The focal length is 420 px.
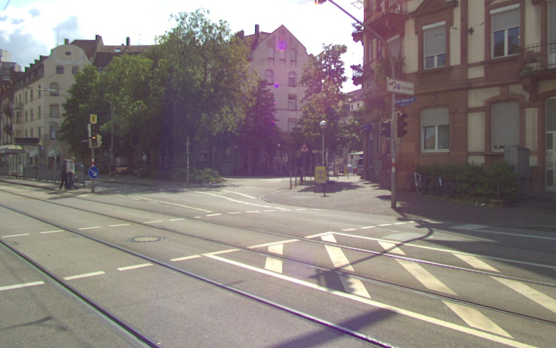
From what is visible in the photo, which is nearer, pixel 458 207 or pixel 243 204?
pixel 458 207

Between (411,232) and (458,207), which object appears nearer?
(411,232)

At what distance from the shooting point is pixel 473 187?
15.0m

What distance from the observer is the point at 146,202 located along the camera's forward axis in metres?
15.2

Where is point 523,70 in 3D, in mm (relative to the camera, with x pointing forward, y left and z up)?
(15891, -9161, 3770)

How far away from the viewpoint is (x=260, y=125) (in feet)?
165

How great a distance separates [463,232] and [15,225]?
1007cm

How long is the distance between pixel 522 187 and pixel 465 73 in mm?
5943

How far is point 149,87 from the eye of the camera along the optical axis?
33.7m

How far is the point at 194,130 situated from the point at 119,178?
456 inches

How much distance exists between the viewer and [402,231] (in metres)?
9.15

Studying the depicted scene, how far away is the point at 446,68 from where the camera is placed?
61.5 ft

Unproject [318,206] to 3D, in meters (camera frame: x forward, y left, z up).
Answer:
(15.11, -1.42, -1.13)

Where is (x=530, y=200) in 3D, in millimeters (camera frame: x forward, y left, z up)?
(14719, -8643, -860)

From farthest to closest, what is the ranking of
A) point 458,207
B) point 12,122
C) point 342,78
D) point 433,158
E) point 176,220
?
point 12,122 > point 342,78 > point 433,158 > point 458,207 > point 176,220

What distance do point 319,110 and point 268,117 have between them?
24.4 m

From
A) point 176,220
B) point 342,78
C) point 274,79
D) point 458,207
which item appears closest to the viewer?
point 176,220

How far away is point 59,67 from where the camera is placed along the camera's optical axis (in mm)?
66414

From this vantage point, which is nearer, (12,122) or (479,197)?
(479,197)

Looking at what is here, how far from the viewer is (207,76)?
33196 millimetres

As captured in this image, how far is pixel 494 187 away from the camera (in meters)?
14.1

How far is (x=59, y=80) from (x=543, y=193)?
69396 millimetres

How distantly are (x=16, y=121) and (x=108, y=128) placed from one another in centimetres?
4912
